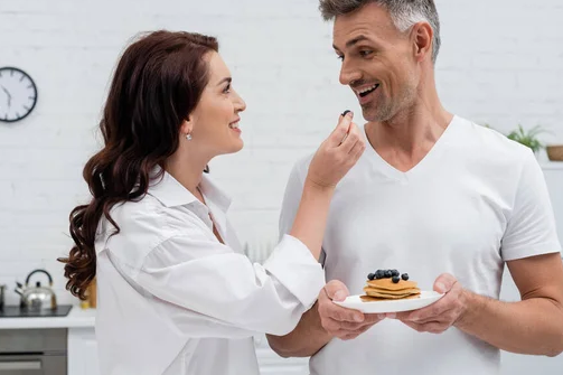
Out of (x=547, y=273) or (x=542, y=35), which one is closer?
(x=547, y=273)

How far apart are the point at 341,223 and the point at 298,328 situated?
25 cm

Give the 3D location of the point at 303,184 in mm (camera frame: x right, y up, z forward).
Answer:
(52, 8, 2022)

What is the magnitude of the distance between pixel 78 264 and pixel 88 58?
3.13m

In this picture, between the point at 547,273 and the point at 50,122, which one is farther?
the point at 50,122

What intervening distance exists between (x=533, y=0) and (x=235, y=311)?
4051mm

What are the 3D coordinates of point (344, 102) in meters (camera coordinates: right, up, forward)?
(0.36, 0.49, 5.06)

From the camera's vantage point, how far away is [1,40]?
4830mm

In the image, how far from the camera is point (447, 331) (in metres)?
1.81

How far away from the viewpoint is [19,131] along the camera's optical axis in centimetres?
484

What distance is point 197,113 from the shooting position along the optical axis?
1.95 metres

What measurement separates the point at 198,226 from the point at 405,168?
0.47 metres

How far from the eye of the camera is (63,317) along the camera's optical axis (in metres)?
4.26

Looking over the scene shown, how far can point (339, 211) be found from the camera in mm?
1937

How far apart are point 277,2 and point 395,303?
3.69 meters

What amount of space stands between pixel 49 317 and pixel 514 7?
318cm

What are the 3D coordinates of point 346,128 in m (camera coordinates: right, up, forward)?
(0.14, 0.13, 1.89)

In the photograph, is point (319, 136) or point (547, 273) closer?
point (547, 273)

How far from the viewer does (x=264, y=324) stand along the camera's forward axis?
175 centimetres

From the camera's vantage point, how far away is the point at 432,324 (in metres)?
1.63

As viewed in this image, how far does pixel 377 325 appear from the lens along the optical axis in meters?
1.83
